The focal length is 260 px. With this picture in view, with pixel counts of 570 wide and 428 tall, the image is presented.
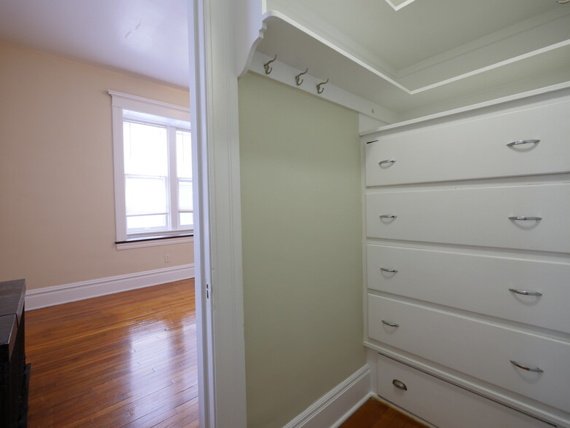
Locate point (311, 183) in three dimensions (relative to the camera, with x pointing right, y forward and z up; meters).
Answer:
(0.13, 1.23, 0.15)

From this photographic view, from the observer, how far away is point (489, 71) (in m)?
1.25

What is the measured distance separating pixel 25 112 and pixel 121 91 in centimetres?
99

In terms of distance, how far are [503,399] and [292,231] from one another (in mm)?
1097

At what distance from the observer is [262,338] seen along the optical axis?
3.45ft

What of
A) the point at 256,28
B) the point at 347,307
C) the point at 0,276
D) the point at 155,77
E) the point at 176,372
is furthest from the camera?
the point at 155,77

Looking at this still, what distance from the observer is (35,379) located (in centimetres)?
173

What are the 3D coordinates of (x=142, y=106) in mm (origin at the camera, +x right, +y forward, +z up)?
(-1926, 3560, 1456)

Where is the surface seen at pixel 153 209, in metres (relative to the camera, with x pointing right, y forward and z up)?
(-1.94, 3.87, 0.07)

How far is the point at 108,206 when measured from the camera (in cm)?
334

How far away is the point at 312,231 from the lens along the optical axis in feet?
4.05

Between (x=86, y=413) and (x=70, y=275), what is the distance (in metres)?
2.20

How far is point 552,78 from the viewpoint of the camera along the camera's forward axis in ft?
4.10

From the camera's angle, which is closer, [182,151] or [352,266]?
[352,266]

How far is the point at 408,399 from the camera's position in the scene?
1.34 meters

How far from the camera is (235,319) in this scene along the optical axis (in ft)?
3.12

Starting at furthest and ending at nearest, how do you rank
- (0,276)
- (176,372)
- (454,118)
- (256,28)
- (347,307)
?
(0,276), (176,372), (347,307), (454,118), (256,28)

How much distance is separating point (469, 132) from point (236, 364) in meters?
1.32

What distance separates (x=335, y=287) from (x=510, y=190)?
2.81 feet

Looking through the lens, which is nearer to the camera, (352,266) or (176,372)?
(352,266)

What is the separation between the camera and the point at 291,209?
115 centimetres

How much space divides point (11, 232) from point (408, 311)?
149 inches

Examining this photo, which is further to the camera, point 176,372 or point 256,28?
point 176,372
